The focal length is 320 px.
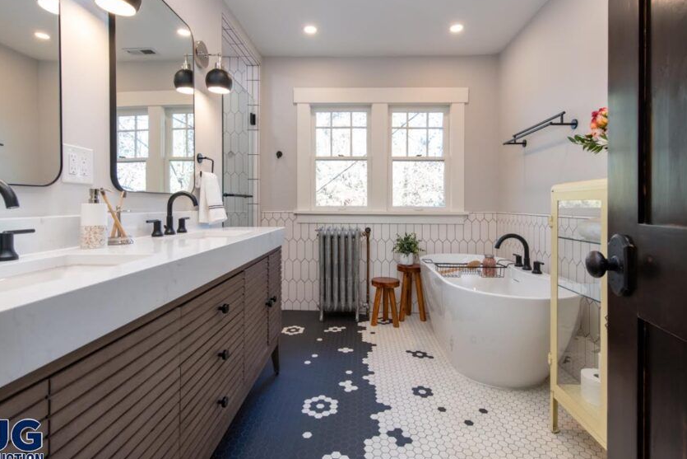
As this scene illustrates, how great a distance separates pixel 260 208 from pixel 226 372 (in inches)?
85.5

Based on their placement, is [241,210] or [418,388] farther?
[241,210]

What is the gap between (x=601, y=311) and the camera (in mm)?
1354

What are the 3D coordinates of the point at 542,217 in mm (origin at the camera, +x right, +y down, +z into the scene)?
(1501, -96, 2447)

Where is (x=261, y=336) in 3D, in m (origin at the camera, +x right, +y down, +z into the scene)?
(-0.42, 0.54, 1.67)

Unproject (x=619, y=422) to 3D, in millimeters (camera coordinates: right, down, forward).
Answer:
(556, 384, 680)

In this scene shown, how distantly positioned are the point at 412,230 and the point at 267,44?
2256 millimetres

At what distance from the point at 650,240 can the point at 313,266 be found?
9.46ft

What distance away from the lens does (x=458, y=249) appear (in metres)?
3.26

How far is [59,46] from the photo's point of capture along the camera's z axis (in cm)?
106

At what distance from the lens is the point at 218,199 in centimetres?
205

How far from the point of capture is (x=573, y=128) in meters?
2.04

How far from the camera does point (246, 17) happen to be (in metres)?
2.51

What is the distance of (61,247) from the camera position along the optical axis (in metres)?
1.11

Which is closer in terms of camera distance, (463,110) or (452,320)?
(452,320)

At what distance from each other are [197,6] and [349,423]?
2558 millimetres

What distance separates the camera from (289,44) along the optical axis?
9.57 ft

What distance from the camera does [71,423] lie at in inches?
23.7

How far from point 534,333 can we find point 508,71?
7.72 ft

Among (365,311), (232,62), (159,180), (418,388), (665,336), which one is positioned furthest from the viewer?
(365,311)

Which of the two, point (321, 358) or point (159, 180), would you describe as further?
point (321, 358)

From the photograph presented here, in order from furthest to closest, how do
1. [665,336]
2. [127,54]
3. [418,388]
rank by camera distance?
[418,388] → [127,54] → [665,336]

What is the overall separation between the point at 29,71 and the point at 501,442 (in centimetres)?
233
